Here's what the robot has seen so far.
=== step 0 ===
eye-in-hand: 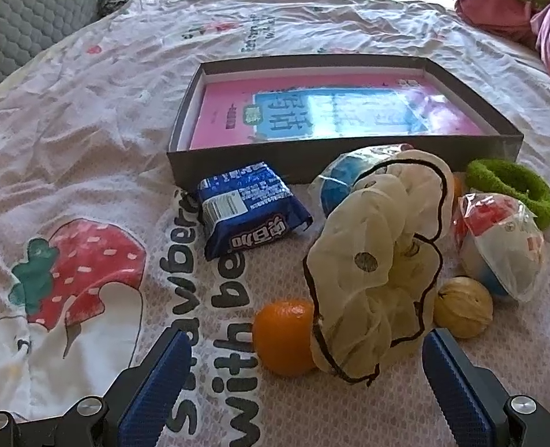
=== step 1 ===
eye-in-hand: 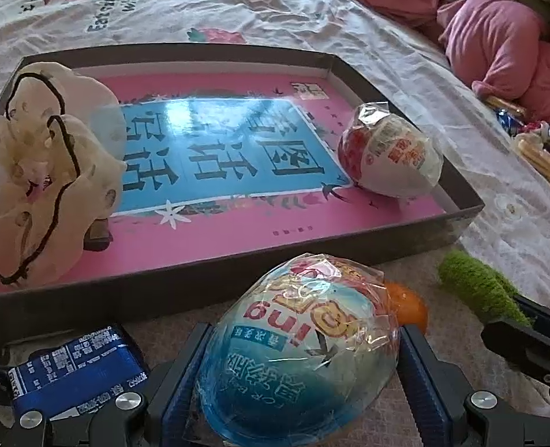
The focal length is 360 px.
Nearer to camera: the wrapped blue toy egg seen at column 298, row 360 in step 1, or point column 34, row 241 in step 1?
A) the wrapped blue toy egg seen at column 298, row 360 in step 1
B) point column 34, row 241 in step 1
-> A)
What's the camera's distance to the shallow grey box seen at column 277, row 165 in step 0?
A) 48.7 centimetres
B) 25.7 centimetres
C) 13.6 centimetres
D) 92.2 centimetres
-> B)
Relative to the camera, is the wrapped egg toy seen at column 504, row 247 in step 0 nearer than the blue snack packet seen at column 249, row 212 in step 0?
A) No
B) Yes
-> B)
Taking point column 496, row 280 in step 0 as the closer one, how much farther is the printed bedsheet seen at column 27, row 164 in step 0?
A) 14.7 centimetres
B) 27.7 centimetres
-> A)
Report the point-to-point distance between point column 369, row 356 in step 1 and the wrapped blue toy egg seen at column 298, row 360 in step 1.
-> 2.0 centimetres
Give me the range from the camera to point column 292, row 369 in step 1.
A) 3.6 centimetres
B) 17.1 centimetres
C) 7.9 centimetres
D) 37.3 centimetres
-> C)
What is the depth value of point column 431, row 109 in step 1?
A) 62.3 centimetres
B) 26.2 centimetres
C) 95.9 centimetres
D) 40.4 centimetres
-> D)
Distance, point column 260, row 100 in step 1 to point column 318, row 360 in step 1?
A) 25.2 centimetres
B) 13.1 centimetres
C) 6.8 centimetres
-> A)
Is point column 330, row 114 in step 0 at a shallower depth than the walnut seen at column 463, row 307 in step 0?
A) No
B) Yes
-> A)
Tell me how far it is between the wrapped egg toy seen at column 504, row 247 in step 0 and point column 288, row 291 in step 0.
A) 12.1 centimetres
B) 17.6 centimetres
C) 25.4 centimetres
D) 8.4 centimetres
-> A)
